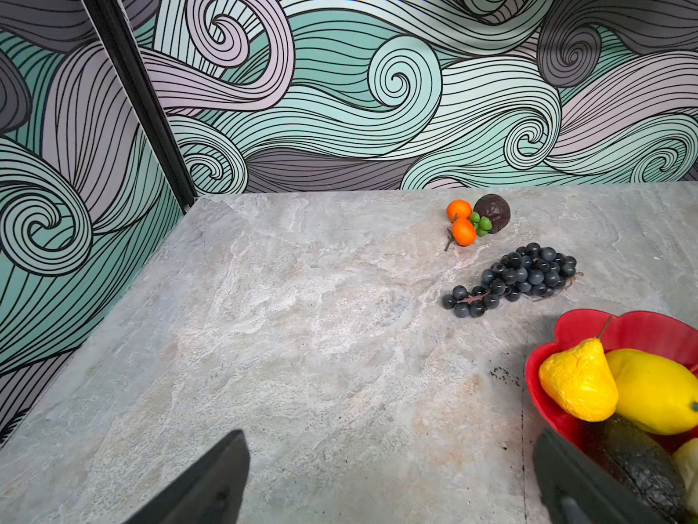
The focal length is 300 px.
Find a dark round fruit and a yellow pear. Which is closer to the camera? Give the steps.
Dark round fruit: at (477, 306), depth ≈ 36.5 cm
Yellow pear: at (574, 374), depth ≈ 24.2 cm
Compare the depths: 24.2 < 36.5
Answer: yellow pear
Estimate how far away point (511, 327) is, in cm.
37.0
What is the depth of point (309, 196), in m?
0.604
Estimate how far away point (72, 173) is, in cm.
39.7
